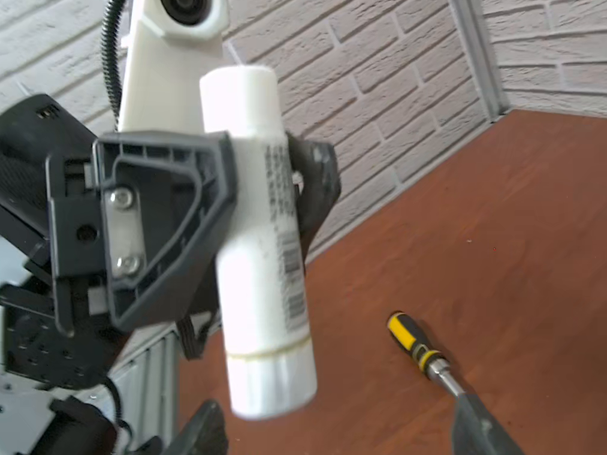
how far is the white glue stick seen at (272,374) in front of gripper along the direction its pointing
Answer in cm. A rough figure will do.
1 cm.

Left or right of the claw is the white glue stick?
(A) left (B) right
A

